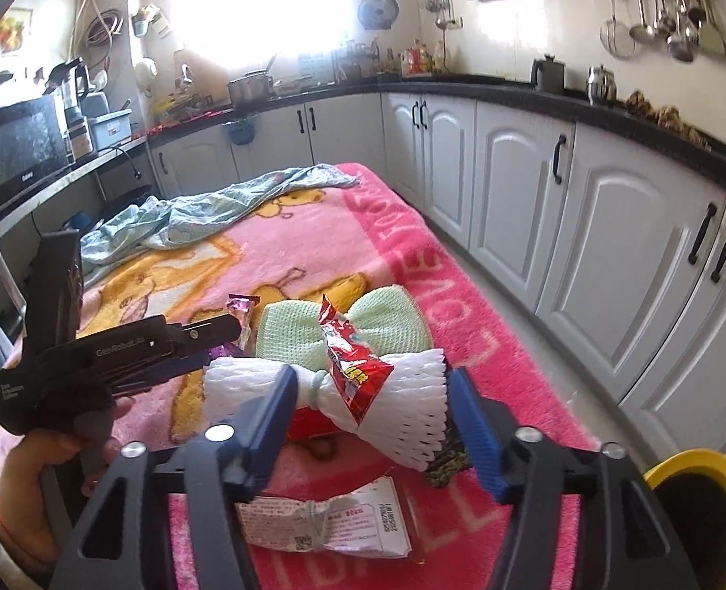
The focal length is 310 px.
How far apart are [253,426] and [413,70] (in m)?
2.024

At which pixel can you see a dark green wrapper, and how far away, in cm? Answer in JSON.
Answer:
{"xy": [444, 464], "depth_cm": 15.8}

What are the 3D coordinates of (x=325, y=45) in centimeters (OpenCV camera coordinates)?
(-26.4, -164.9, 156.3)

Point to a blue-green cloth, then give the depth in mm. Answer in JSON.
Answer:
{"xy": [214, 210], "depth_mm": 517}

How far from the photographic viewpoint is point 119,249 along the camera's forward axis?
17.39 inches

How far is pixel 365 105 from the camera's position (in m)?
1.452

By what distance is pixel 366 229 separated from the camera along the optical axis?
1.362ft

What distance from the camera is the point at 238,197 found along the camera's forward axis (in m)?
0.540

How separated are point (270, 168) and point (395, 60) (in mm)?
1192

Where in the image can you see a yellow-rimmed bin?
[701,470]

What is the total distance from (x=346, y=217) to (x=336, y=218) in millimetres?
15

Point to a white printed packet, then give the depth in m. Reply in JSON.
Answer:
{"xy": [336, 520], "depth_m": 0.132}

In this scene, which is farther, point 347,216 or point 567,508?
point 347,216

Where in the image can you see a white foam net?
[408,409]

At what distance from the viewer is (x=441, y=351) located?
0.155 meters

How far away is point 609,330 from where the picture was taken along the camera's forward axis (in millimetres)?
578

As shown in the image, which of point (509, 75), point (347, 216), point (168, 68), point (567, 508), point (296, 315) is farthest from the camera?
point (168, 68)

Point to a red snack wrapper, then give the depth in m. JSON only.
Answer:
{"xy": [352, 367], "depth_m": 0.138}

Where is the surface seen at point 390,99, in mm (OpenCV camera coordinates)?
(131, -994, 1355)

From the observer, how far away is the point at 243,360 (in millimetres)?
167

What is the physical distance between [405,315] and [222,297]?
21.5 centimetres

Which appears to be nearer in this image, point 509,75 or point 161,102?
point 509,75

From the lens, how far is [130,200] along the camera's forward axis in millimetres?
1125
